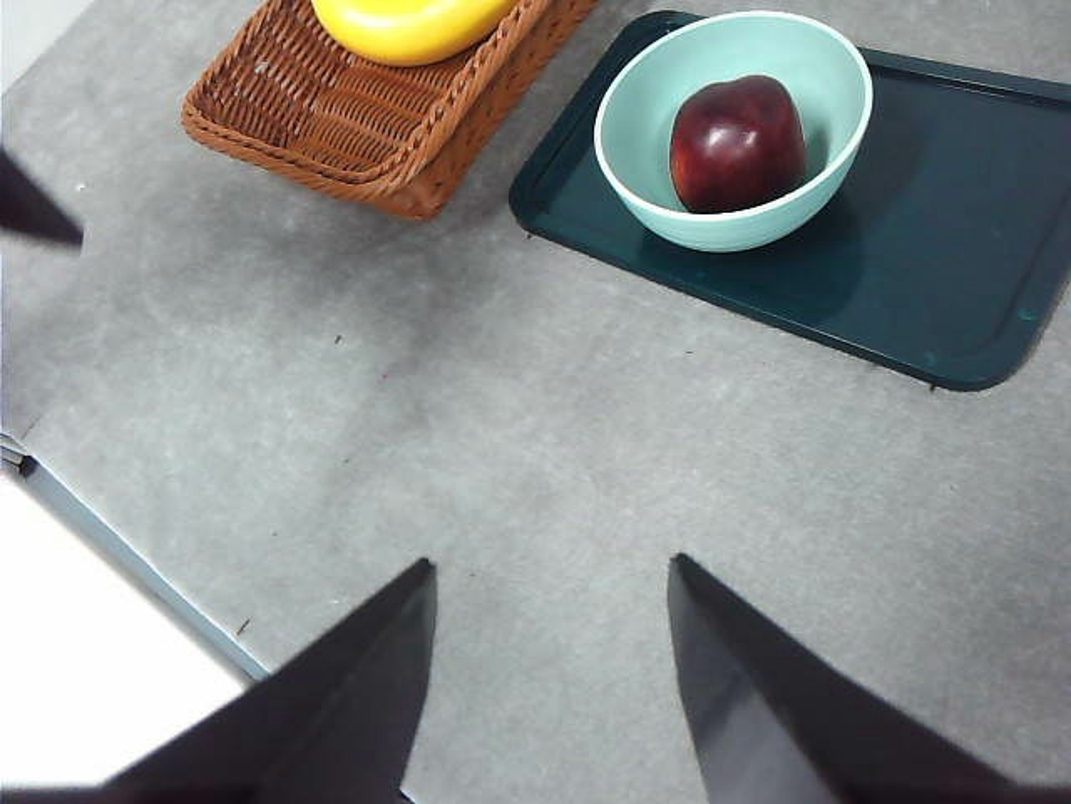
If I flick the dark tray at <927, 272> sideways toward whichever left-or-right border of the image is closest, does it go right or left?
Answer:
Right
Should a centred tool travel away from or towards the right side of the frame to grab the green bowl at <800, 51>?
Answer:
Towards
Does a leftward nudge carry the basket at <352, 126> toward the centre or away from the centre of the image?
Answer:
Away from the centre
